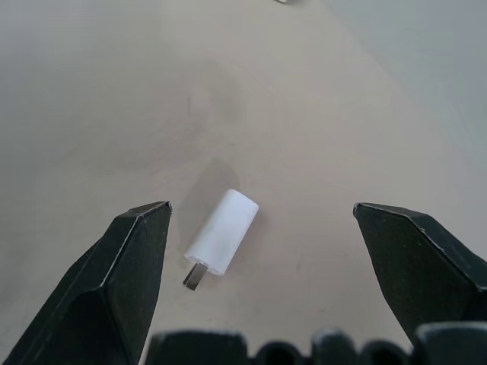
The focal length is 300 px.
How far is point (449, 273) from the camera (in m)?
0.062
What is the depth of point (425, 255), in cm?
6.8
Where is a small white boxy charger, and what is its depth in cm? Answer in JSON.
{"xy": [222, 231], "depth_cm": 16.8}
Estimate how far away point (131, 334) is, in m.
0.068
